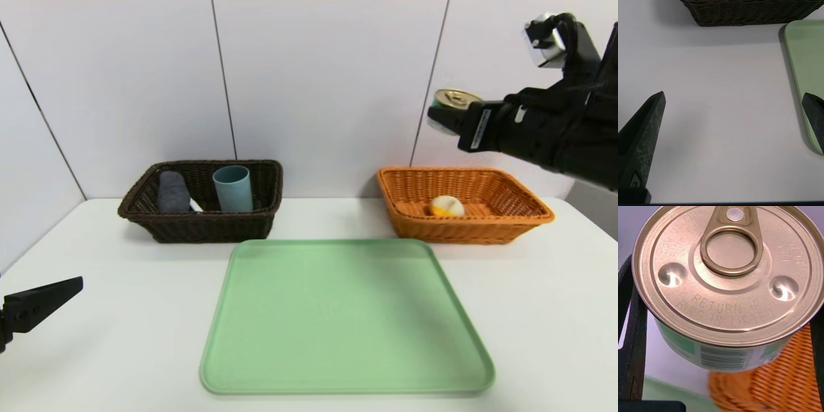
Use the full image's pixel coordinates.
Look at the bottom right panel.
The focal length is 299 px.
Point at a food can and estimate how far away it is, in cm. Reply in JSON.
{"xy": [731, 268], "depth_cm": 9.7}
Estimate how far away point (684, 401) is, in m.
0.363
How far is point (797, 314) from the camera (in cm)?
9.2
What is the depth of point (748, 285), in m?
0.096
